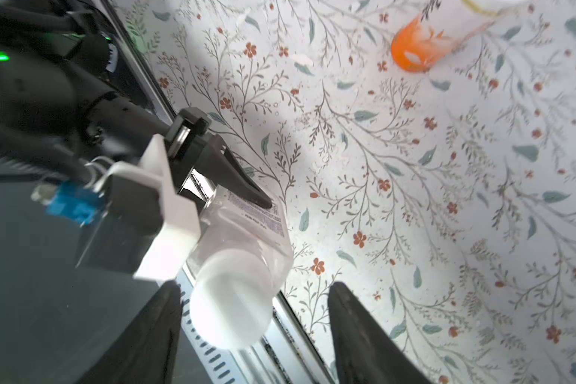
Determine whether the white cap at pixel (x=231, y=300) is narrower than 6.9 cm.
yes

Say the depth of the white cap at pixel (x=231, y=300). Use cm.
11.5

